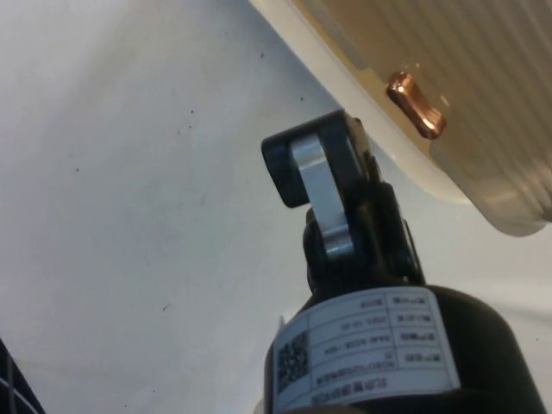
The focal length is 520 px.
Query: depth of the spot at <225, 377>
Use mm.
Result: 757 millimetres
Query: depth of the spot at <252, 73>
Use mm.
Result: 498 millimetres
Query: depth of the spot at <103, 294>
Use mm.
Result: 661 millimetres
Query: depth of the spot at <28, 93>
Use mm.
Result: 507 millimetres
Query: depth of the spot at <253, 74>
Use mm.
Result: 499 millimetres
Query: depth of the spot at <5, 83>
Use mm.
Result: 501 millimetres
